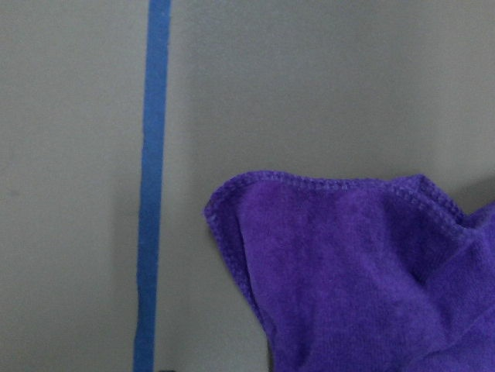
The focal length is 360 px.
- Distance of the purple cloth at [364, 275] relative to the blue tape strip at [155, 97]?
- 4.8 in
